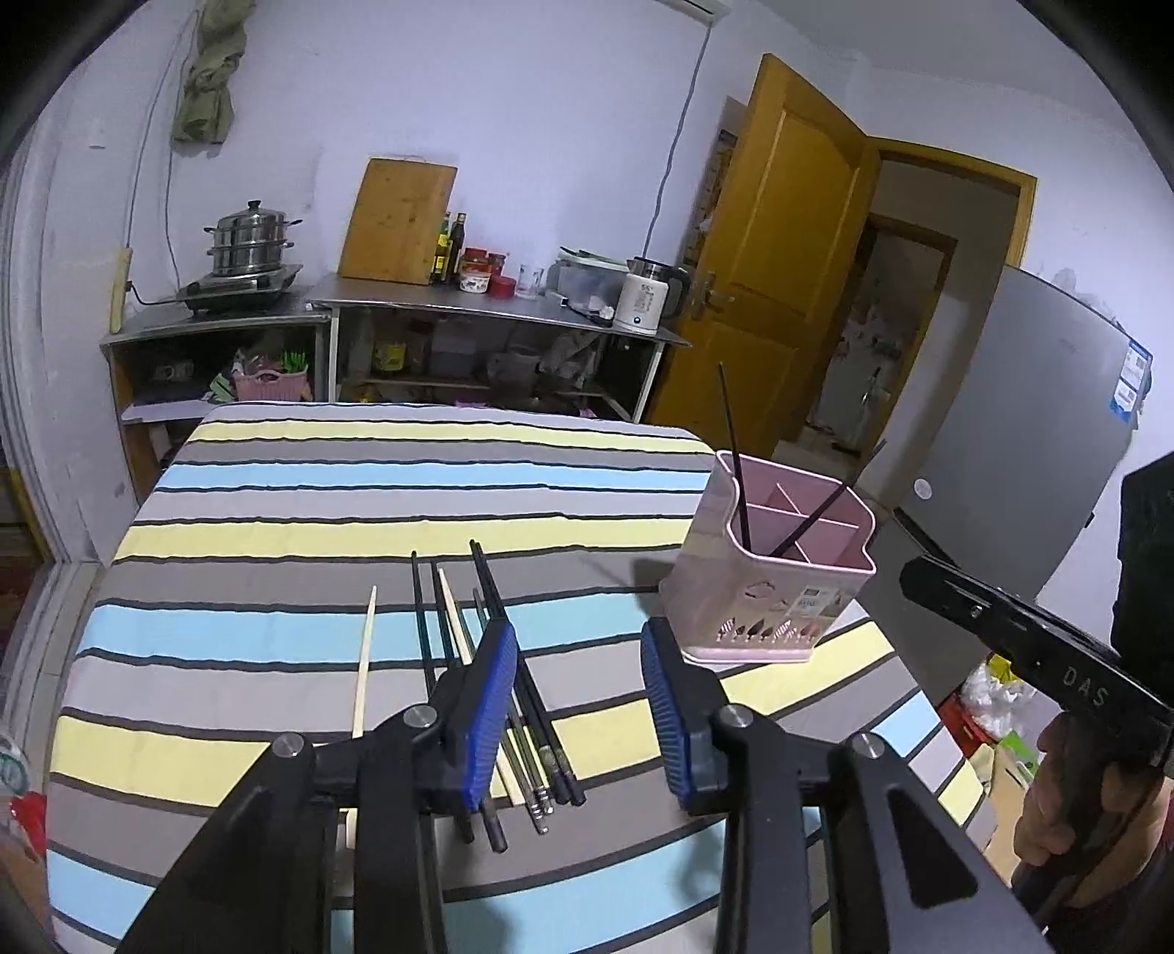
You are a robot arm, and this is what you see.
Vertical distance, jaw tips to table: 16.0 cm
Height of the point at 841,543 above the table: 10.1 cm
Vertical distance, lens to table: 26.0 cm
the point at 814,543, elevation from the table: 9.8 cm
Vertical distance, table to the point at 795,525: 11.2 cm
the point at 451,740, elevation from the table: 18.0 cm
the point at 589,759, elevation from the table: 0.0 cm
